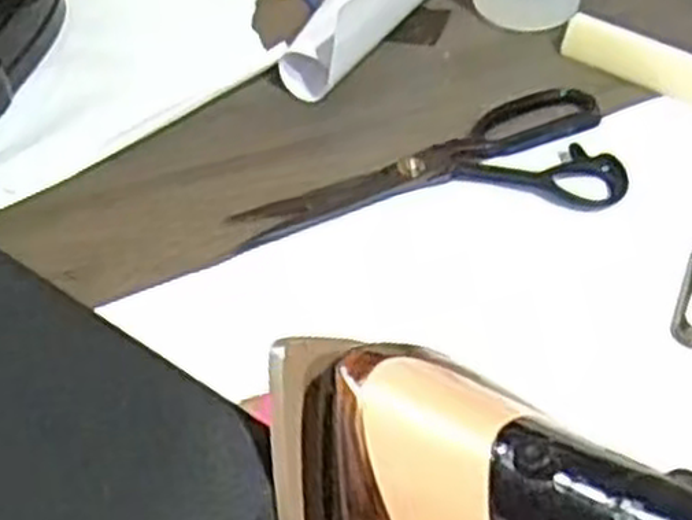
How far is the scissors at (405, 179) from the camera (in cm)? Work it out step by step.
Edge pixels: (228, 220), (626, 172)
Real span parallel to the image plane ≈ 24.6 cm
Apparent span = sqrt((626 - 228)^2 + (220 - 172)^2) = 401 px
Focal length ≈ 1010 px
Distance from the camera = focal length * real span / apparent span = 1010 * 24.6 / 401 = 62.0 cm
